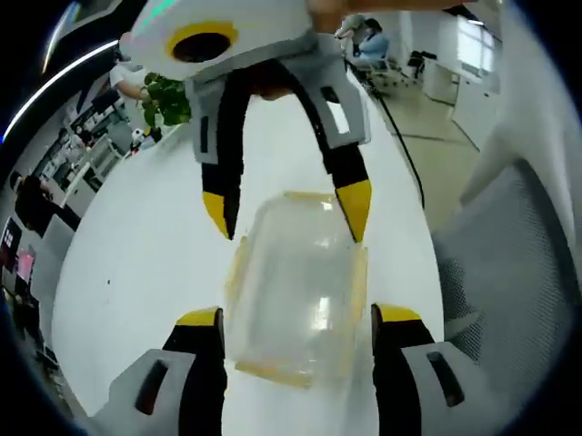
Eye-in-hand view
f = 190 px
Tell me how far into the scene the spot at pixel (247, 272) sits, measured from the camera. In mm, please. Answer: Around 240 millimeters.
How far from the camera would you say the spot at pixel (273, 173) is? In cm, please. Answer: Estimated at 34.3 centimeters.
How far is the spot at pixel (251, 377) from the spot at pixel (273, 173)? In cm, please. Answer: It comes to 32.0 centimeters.
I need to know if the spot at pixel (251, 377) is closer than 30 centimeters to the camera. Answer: yes
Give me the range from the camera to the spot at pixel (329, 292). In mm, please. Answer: Roughly 209 millimeters.
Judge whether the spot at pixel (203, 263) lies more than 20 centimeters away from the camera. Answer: yes
